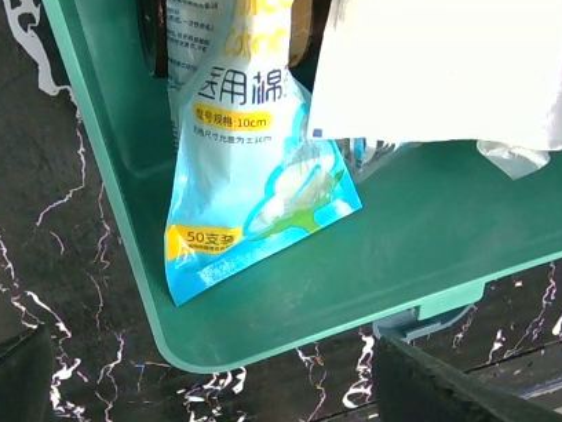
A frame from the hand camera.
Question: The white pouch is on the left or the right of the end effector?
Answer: For the white pouch, it's right.

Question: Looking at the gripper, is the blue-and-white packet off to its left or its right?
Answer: Right, no doubt.

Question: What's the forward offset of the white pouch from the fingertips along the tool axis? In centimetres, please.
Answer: Close to 8.6 cm.

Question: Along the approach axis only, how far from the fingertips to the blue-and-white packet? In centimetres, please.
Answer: About 5.9 cm, forward only.

